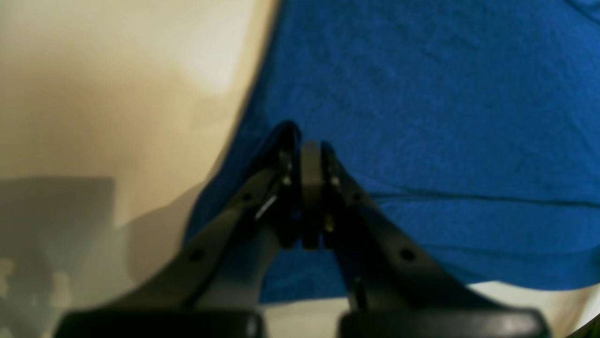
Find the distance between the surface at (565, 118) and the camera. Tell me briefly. 21.9 centimeters, roughly.
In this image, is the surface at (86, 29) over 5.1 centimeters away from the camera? yes
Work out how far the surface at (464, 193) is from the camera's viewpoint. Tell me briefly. Close to 19.2 centimeters.
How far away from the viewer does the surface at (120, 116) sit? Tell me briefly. Approximately 11.3 centimeters.
